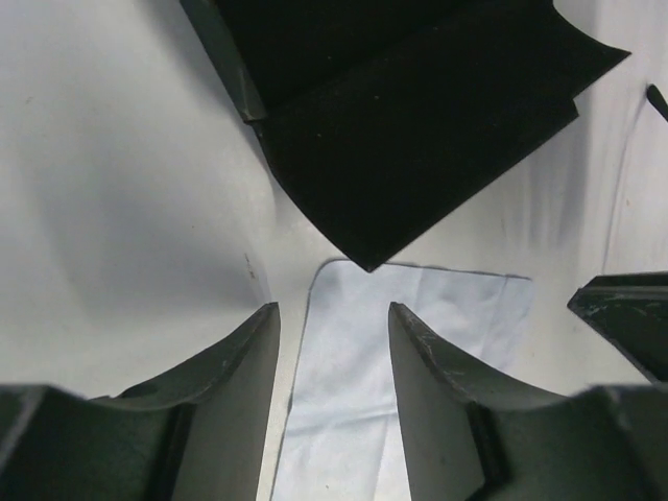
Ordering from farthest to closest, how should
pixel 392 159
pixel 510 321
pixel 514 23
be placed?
pixel 510 321 → pixel 514 23 → pixel 392 159

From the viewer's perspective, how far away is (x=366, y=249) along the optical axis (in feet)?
0.408

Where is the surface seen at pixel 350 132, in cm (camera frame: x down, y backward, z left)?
(-4.3, -14.4, -0.4)

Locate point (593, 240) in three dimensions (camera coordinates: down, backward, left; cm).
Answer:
(-0.8, -24.9, -15.7)

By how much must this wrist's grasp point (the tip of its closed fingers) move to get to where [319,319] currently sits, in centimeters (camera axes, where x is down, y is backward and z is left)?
(0.9, -1.8, 0.5)

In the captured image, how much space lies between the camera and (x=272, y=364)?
5.13 inches

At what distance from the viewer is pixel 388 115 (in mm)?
148

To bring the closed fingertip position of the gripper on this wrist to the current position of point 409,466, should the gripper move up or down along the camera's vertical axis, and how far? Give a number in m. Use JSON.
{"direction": "down", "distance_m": 0.039}

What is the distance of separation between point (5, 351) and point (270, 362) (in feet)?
0.253

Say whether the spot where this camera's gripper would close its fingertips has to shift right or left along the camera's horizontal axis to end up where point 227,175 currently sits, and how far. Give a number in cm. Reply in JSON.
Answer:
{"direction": "left", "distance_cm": 3.5}

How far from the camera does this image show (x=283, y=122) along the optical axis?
0.136 metres

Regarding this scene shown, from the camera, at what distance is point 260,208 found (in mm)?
145

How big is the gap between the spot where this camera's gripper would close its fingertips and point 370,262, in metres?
0.033

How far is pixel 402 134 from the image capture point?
14.6 centimetres

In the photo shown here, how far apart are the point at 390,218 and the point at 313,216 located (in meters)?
0.026

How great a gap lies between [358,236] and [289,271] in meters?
0.040

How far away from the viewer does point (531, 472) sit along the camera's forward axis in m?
0.047

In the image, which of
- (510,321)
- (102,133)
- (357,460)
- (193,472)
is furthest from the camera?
(510,321)

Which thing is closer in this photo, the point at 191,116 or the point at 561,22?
the point at 191,116

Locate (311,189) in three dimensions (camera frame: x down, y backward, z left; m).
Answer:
(-0.022, -0.139, 0.009)

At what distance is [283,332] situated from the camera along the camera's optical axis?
0.527 feet

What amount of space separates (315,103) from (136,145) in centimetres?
5.9

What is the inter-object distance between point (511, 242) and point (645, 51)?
139 millimetres

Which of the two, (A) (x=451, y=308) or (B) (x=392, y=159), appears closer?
(B) (x=392, y=159)

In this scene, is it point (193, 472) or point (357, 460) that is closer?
point (193, 472)

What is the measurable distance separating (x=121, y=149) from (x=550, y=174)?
0.202 metres

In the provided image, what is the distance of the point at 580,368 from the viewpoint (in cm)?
27.5
